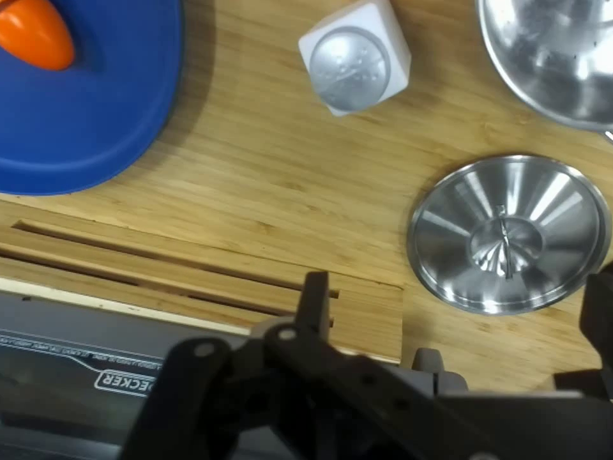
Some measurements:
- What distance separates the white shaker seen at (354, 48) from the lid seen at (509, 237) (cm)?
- Approx. 16.2 cm
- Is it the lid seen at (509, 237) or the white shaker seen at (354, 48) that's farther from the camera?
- The lid
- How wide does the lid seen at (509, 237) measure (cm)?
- Approx. 12.1 cm
